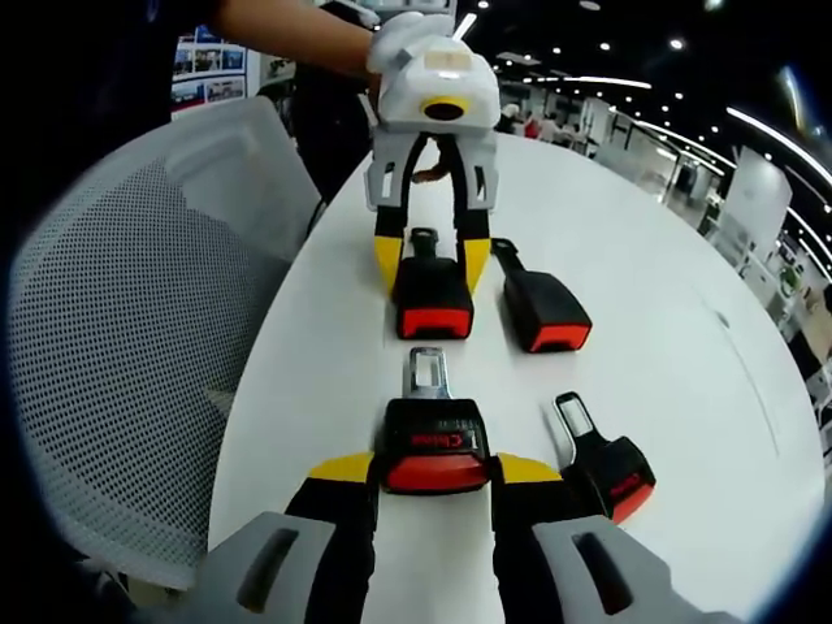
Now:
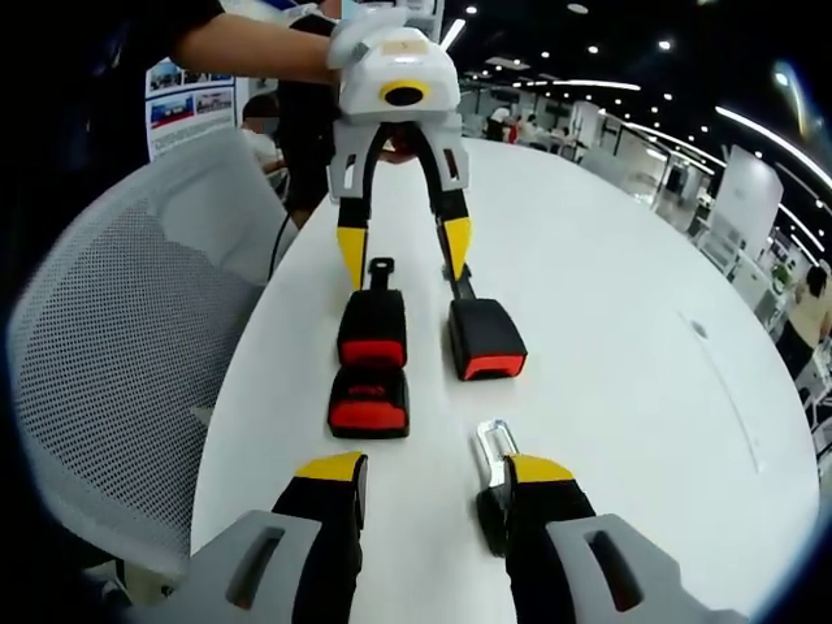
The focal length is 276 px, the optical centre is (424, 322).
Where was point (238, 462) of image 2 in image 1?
[268, 454]
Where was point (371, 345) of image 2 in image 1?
[432, 313]
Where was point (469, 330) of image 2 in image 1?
[535, 299]
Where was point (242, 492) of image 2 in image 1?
[274, 491]
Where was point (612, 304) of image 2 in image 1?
[648, 287]
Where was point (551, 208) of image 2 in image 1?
[577, 196]
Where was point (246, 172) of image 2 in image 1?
[272, 143]
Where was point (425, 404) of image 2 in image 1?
[492, 379]
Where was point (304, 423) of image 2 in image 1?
[353, 404]
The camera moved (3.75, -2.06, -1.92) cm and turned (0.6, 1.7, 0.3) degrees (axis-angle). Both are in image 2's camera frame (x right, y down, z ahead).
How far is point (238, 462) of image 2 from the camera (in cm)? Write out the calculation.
Match in image 1: (268, 454)
Lens distortion: too large to triangulate
Depth ≈ 14.2 cm
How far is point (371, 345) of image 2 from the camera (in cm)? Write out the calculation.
Match in image 1: (432, 313)
Lens distortion: small
Corrected for the turn = (432, 313) rotated by (-0.6, -1.7, -0.3) degrees = (424, 316)
Shift in x = 424 − 371 = 53 px
Pixels from centre = 424 − 424 = 0 px
Depth = (focal length × move right − pixels from centre × move ahead) / shift = (276 × 3.75 − 0 × (-1.92)) / 53 = (1035 − 0) / 53 = 1035 / 53 = 19.5 cm
